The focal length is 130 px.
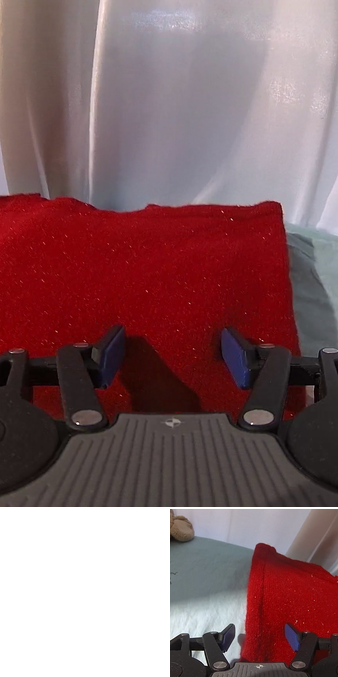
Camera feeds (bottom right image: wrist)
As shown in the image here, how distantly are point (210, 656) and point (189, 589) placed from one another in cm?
16.4

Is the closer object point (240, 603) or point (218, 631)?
point (218, 631)

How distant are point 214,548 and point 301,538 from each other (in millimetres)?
213

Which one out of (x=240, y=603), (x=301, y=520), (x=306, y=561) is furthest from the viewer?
(x=306, y=561)

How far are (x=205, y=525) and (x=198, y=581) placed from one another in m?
0.21

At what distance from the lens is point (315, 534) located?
0.939 ft

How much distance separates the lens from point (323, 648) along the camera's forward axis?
7.5 cm

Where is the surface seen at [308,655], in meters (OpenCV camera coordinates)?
(0.031, 0.035, 0.066)

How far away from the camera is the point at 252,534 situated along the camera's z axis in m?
0.33

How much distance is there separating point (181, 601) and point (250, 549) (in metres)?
0.21

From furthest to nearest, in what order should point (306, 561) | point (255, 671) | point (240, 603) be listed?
point (306, 561)
point (240, 603)
point (255, 671)

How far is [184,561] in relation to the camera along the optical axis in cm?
24.5

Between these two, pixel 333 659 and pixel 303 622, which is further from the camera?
pixel 303 622

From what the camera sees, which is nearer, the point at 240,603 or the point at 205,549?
the point at 240,603

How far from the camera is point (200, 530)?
346 millimetres

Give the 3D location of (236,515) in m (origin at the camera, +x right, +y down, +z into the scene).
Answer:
(-0.047, -0.196, 0.297)

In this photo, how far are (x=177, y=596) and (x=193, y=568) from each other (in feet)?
0.24

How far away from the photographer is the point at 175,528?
10.16 inches

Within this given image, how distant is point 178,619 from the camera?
0.543 ft

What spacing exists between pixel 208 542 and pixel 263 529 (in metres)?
0.14

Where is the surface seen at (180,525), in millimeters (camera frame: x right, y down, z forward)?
(-190, -174, 277)

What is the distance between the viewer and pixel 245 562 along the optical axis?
0.926 feet

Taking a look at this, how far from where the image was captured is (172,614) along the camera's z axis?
167 mm
